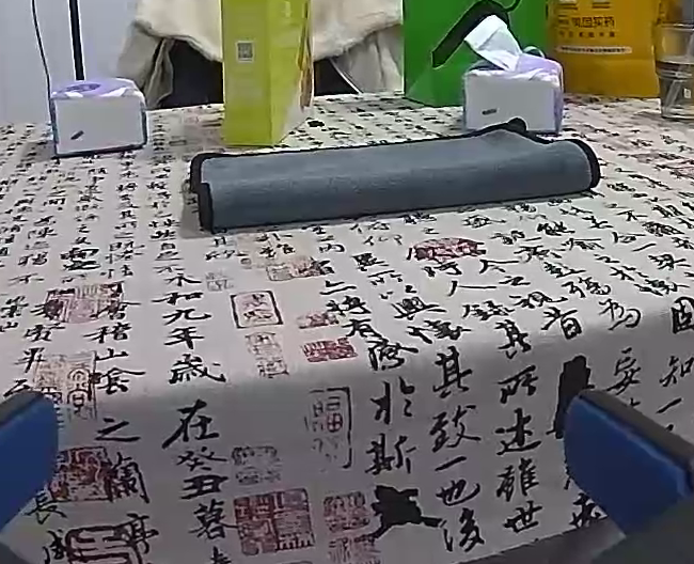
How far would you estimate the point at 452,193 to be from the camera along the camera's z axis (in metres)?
0.550

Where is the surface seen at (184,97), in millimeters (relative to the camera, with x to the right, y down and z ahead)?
(-359, -403, 1702)

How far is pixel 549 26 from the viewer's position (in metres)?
1.018

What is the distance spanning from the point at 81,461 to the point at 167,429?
0.042 m

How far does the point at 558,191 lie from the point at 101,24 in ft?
6.020

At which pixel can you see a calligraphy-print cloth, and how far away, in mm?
[425, 345], 356 mm

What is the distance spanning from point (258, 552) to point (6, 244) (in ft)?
0.943

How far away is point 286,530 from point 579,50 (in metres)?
0.843

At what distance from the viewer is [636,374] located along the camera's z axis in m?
0.381

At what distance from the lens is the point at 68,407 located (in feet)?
1.055

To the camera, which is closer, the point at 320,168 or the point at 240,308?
the point at 240,308

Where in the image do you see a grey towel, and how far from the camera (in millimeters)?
(390, 182), 542 millimeters

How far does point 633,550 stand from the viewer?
0.245 ft

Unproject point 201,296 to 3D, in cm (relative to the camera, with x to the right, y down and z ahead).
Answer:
(-7.7, 0.8, 42.1)

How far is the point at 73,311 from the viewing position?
0.406 m

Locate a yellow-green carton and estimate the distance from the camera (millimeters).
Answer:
(265,62), 749 millimeters

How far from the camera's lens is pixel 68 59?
1974 millimetres

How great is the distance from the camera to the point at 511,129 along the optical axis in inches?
28.58

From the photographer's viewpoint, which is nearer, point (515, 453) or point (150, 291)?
point (515, 453)

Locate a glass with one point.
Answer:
(689, 73)

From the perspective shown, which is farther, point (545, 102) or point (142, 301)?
point (545, 102)
